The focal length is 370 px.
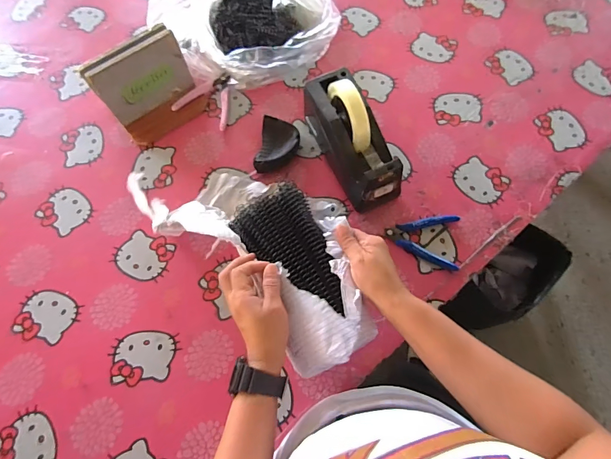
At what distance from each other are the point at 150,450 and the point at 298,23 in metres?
0.724

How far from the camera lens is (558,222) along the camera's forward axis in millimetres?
1411

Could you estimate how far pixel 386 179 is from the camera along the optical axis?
0.513 metres

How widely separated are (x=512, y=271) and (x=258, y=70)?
3.274 ft

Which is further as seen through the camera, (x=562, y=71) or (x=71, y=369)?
(x=562, y=71)

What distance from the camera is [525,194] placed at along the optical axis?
579 millimetres

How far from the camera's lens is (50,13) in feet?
2.505

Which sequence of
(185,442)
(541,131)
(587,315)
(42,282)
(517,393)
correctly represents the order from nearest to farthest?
(517,393) → (185,442) → (42,282) → (541,131) → (587,315)

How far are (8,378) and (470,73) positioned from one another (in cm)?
87.6

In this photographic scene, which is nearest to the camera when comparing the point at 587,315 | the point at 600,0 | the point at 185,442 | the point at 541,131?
the point at 185,442

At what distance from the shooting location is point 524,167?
0.600 meters

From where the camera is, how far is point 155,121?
2.120 ft

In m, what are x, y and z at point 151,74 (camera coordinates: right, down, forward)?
(-0.252, -0.253, 0.601)

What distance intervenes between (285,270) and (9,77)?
0.686m

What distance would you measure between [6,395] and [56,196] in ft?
0.967

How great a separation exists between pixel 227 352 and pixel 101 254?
246mm

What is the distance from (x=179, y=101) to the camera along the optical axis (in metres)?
0.650

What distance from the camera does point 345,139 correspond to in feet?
1.764

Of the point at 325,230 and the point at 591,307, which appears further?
the point at 591,307

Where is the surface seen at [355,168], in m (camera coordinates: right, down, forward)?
(0.073, -0.089, 0.538)

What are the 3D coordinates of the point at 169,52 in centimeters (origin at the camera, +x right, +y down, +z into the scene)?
(-22.0, -28.5, 59.4)

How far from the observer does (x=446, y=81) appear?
2.205ft

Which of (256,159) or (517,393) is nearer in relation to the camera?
(517,393)
